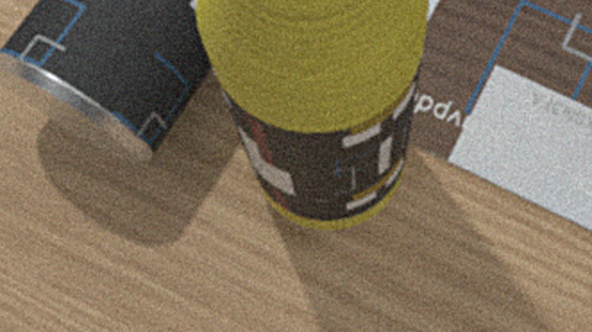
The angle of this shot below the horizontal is 72°.
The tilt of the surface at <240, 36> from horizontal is 65°.
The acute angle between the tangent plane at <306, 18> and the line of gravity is 25°.
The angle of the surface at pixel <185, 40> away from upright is 33°.
